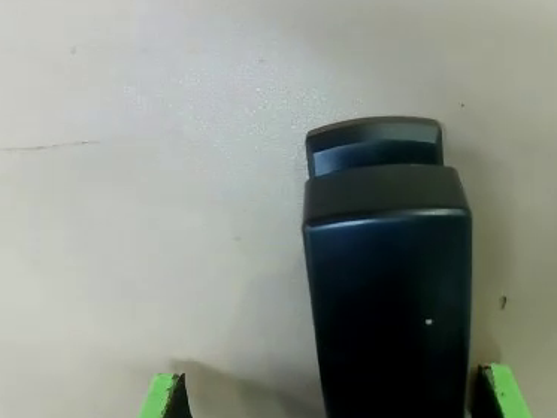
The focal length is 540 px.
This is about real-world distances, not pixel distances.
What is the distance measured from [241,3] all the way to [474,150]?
0.069 m

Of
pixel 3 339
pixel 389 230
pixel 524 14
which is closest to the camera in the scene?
pixel 389 230

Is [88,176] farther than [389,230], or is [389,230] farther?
[88,176]

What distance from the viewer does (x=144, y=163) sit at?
14.2cm

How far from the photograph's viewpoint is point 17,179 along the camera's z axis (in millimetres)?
149

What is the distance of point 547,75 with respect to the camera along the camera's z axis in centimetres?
12.2

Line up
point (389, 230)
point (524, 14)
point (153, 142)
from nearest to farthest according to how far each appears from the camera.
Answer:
point (389, 230)
point (524, 14)
point (153, 142)

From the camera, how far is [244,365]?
0.502 feet

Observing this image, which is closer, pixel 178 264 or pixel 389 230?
pixel 389 230

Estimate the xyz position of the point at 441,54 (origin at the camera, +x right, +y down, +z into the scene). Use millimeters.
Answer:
(40, -38, 125)

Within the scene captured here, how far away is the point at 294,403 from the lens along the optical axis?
154 mm

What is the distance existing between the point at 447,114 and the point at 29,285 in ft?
0.436

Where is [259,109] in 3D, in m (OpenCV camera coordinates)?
(-0.005, -0.025, 0.134)

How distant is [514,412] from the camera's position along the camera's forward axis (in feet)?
0.382

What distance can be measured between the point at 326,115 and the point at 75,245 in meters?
0.081

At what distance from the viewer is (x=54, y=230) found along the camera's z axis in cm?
15.1

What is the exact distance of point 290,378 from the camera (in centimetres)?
15.2

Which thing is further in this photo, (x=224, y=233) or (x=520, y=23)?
(x=224, y=233)

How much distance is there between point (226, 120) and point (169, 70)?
2.0 cm

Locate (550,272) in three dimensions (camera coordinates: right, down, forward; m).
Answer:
(0.074, 0.017, 0.134)

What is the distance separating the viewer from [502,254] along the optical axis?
0.134 metres

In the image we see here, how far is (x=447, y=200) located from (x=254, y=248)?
0.071 meters

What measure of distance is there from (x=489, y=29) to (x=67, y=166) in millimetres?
119
